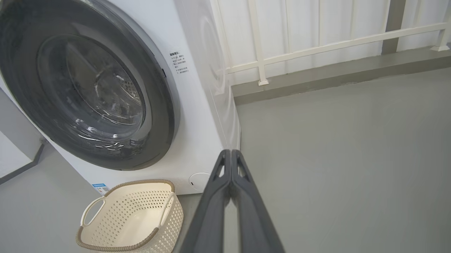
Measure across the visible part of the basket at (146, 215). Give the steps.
Physical size ≈ 31.2 cm
Edges: (82, 215), (183, 216)
Apparent size = √((183 - 82)² + (216 - 215)²) = 101 px
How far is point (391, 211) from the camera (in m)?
0.41
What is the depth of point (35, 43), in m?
0.37
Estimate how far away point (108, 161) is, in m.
0.51
